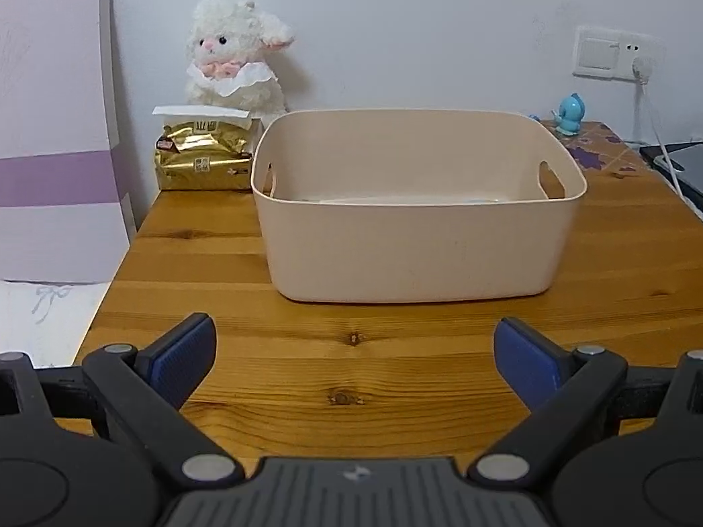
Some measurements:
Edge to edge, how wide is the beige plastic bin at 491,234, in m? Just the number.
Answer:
0.266
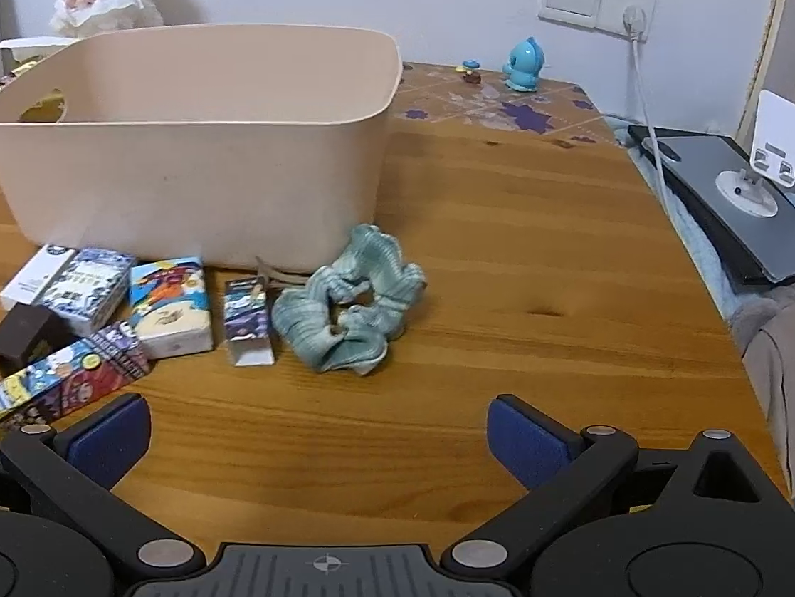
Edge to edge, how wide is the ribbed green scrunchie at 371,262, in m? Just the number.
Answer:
0.077
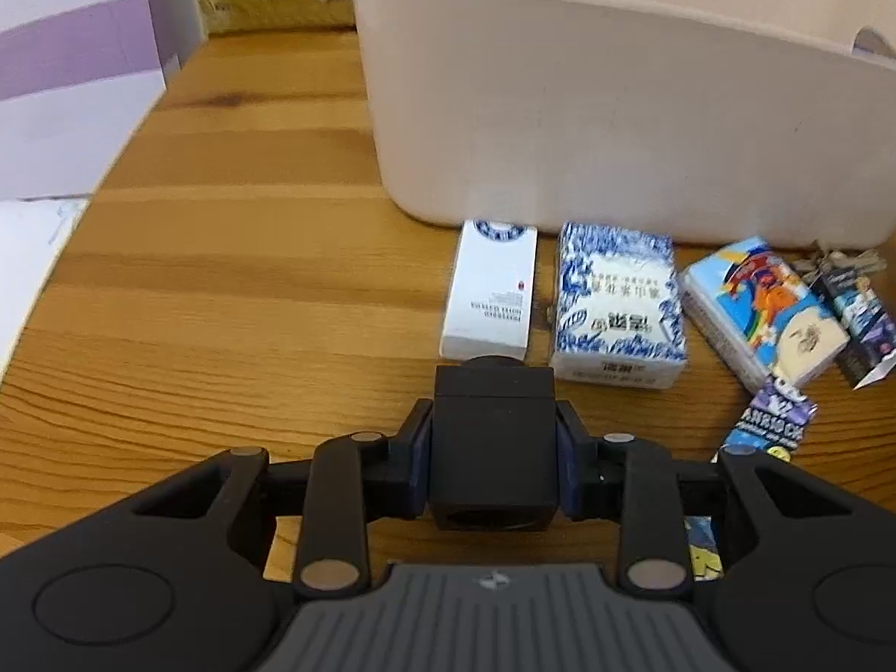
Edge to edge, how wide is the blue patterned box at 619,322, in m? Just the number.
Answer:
0.047
